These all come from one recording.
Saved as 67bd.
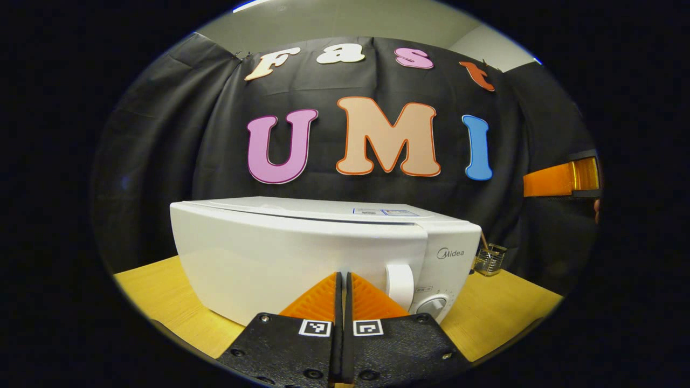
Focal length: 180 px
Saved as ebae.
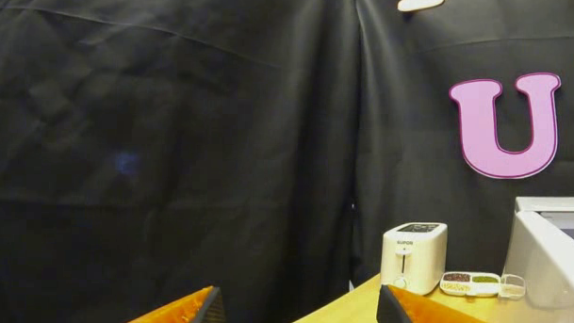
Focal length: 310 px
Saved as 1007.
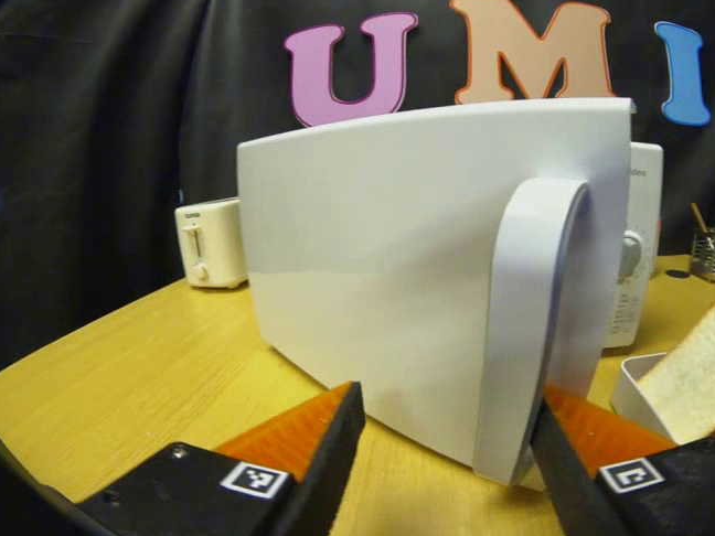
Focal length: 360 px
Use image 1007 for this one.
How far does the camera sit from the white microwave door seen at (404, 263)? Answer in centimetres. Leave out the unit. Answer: 15.4
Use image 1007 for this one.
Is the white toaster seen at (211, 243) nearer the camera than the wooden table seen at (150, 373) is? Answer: nope
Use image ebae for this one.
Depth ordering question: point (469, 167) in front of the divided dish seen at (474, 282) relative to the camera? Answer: nope
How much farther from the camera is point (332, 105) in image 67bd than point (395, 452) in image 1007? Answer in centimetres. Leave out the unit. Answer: 28.2
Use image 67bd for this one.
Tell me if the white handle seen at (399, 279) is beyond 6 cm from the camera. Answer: yep
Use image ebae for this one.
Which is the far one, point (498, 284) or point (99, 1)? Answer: point (498, 284)
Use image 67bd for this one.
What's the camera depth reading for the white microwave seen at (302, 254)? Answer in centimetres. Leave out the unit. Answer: 13.8
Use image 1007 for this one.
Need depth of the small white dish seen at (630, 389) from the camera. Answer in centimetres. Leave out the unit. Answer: 18.3
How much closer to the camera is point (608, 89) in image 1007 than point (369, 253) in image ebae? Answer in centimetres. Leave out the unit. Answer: 38.0
